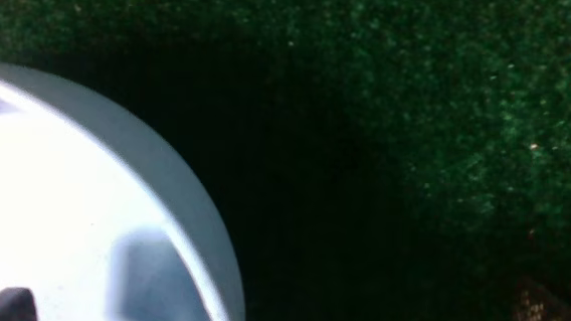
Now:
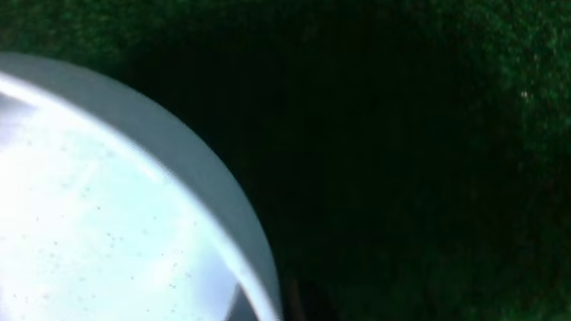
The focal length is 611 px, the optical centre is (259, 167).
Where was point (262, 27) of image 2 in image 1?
[219, 68]
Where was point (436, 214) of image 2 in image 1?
[431, 288]
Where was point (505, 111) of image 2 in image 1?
[507, 164]
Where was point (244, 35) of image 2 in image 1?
[197, 77]
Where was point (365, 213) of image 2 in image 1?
[346, 288]
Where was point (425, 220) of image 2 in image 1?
[418, 296]
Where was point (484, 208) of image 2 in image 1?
[487, 280]
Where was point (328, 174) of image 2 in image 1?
[300, 241]
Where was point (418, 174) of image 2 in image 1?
[408, 240]
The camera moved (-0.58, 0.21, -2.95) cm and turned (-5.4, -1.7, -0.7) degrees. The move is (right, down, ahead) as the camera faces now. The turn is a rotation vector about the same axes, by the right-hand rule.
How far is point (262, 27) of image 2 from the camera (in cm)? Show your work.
Same point in image 1: (219, 68)
Lens distortion: small
Corrected for the turn = (219, 68) rotated by (5.4, 1.7, 0.7) degrees = (238, 8)
Parallax in x = 238 - 262 = -24 px
Pixels from centre = 238 - 259 = -21 px
Depth = (focal length × move right - pixels from centre × move ahead) / parallax = (611 × (-0.58) - (-21) × (-2.95)) / (-24) = (-354.38 - 61.95) / (-24) = -416.33 / (-24) = 17.3 cm
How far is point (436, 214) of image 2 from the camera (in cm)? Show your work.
Same point in image 1: (431, 288)
Lens distortion: small
Corrected for the turn = (431, 288) rotated by (5.4, 1.7, 0.7) degrees = (447, 232)
Parallax in y = 232 - 214 = 18 px
Pixels from centre = 232 - 167 = 65 px
Depth = (focal length × move down - pixels from centre × move ahead) / parallax = (611 × 0.21 - 65 × (-2.95)) / 18 = (128.31 - (-191.75)) / 18 = 320.06 / 18 = 17.8 cm
